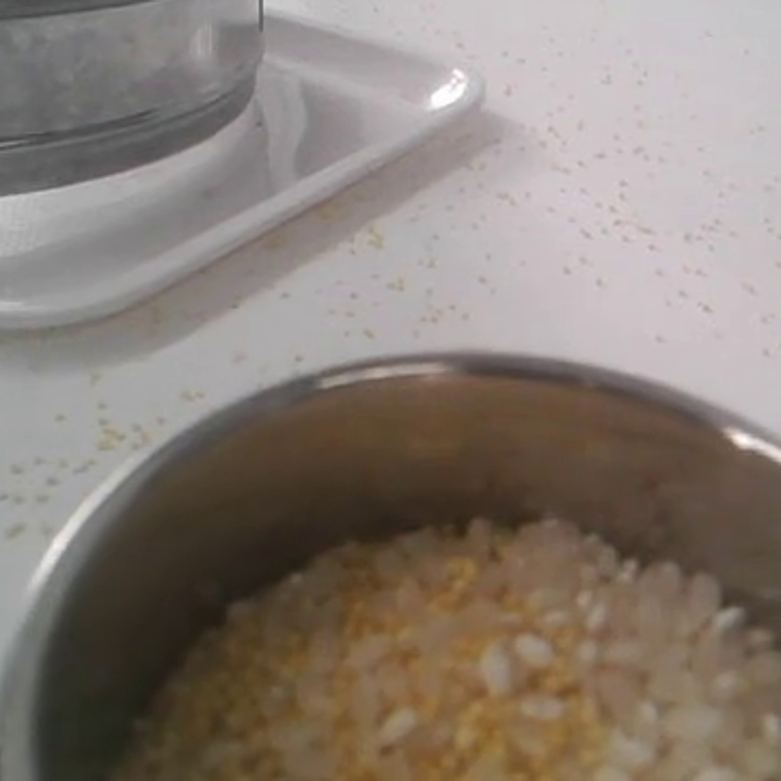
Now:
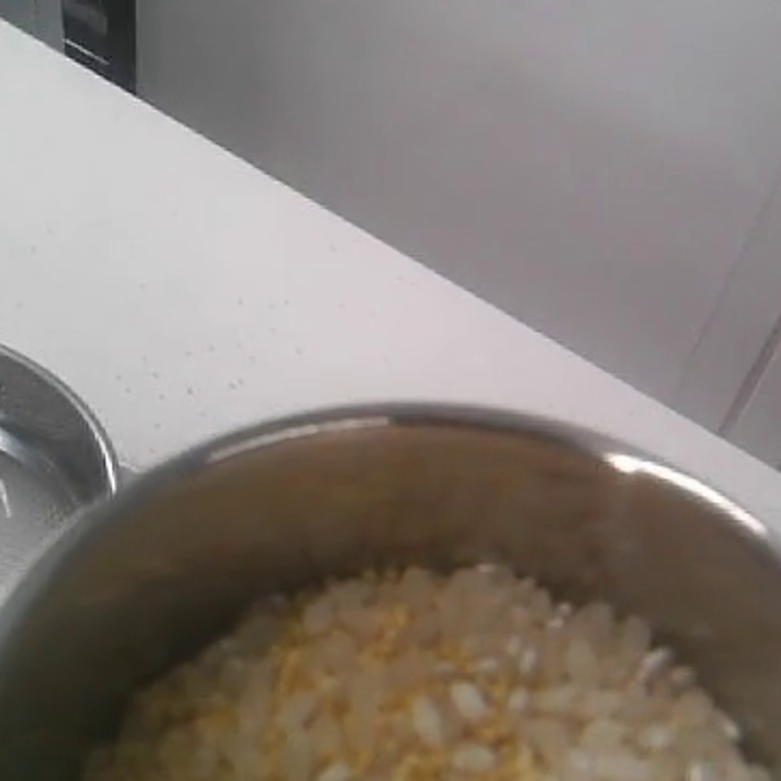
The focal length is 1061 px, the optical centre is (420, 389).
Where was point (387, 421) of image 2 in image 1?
moved
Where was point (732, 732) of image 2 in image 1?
moved
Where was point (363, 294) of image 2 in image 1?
out of view
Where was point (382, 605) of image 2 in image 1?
moved
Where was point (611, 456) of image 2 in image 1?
moved
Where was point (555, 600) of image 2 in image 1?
moved
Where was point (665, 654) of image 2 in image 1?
moved
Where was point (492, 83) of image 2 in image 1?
out of view
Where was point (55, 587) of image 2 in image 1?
on the gripper
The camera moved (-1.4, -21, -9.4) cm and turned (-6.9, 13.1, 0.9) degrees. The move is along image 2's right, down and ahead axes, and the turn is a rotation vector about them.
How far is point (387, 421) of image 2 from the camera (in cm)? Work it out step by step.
Match in image 1: it moved, so can't triangulate
Depth ≈ 9.8 cm
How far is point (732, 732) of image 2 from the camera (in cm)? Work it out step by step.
Match in image 1: it moved, so can't triangulate
Depth ≈ 9.3 cm
